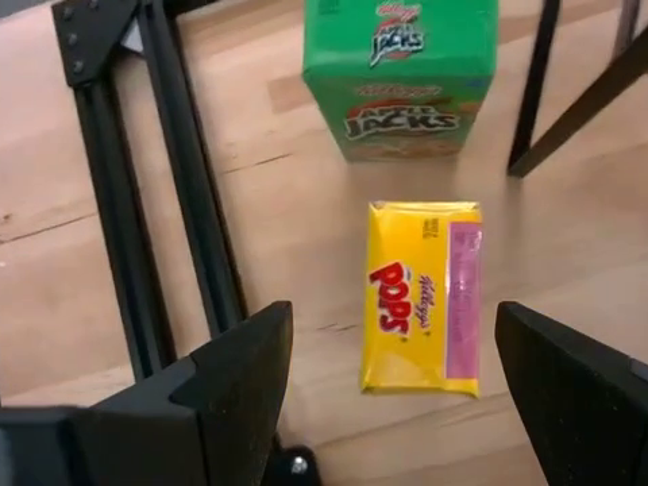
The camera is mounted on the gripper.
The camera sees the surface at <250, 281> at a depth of 298 mm.
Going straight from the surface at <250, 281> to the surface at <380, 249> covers 158 mm.
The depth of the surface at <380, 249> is 159 mm.
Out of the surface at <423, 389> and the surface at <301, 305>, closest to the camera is the surface at <423, 389>.
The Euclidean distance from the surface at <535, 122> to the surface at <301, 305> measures 193 mm.
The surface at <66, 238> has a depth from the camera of 325 mm.
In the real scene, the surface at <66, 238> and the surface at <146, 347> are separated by 106 mm, point to point.
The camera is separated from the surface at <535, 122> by 272 mm.
